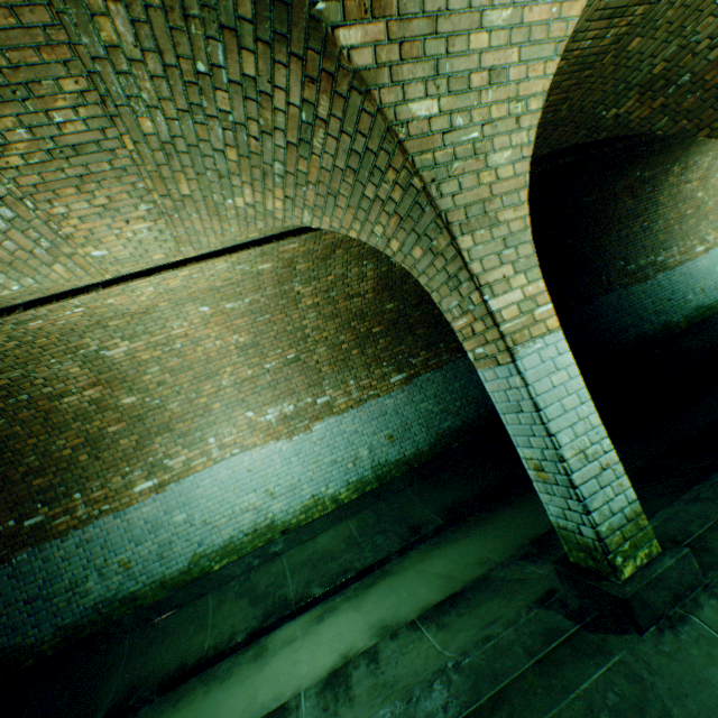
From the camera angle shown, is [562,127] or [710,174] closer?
[562,127]

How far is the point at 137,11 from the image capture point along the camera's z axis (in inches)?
73.2

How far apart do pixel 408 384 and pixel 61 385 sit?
5.96 metres

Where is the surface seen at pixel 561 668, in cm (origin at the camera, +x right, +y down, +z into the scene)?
(123, 188, 219)

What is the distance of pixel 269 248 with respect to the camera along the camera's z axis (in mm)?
4773

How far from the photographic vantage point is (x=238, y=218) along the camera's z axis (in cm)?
366

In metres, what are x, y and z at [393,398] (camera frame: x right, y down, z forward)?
(0.71, 0.83, 7.44)

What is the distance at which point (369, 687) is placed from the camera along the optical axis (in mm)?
3053

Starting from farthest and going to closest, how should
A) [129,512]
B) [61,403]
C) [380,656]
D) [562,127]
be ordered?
[129,512] → [61,403] → [562,127] → [380,656]

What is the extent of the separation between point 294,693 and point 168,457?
414 centimetres

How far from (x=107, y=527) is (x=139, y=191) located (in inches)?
219

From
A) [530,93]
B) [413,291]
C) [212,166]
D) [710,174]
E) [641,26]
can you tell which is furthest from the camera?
[710,174]

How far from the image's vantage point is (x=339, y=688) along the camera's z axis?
3.23 meters

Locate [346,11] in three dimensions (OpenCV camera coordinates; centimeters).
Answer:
(-6, -174, 180)

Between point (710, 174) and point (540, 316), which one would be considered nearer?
point (540, 316)

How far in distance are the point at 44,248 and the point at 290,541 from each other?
5547mm

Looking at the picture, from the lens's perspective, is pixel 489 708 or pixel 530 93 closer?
pixel 489 708

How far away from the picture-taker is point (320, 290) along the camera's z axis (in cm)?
648

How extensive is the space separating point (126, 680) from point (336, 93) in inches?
285

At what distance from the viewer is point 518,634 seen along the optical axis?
2.56m

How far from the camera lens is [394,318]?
24.6 ft

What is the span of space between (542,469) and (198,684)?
4961mm

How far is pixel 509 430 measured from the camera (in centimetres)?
280
